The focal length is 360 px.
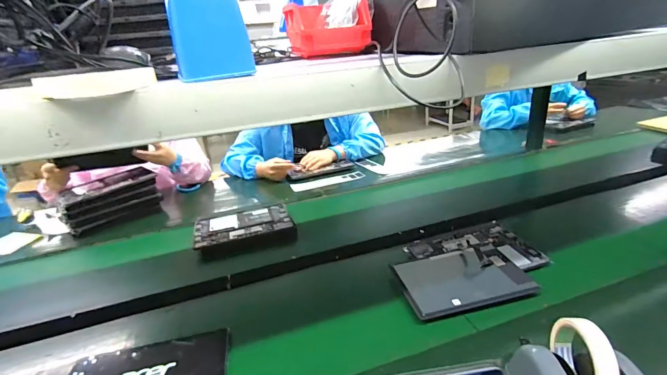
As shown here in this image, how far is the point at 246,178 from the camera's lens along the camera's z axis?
136.7 centimetres

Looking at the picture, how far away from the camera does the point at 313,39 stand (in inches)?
19.48

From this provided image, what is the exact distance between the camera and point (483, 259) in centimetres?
75.4

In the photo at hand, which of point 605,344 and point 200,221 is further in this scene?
point 200,221

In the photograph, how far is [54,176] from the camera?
1.08 meters

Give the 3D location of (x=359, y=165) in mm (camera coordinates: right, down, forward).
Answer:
(103, -85, 1397)

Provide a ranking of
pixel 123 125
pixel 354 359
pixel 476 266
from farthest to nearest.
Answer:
1. pixel 476 266
2. pixel 354 359
3. pixel 123 125

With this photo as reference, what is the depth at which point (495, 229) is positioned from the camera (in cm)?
88.6

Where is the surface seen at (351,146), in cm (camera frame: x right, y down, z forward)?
(7.3, -16.7, 146.5)

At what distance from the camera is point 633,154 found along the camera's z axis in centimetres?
138.8

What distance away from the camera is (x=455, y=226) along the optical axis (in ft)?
3.02

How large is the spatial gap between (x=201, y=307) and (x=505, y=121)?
1.63 metres

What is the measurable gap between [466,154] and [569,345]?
3.589ft

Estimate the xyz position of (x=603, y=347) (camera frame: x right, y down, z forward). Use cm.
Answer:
(29.0, 17.2, 38.5)

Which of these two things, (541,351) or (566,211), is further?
(566,211)

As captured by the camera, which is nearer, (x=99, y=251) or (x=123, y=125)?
(x=123, y=125)

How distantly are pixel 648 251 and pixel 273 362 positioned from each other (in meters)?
0.77

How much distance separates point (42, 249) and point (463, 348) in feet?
3.75

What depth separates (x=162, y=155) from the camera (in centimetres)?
117.5

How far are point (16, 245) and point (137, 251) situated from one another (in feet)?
1.08

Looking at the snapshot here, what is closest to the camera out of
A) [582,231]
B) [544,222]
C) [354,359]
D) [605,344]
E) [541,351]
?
[605,344]

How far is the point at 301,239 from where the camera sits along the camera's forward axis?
0.99 metres

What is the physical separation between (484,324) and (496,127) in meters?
1.42
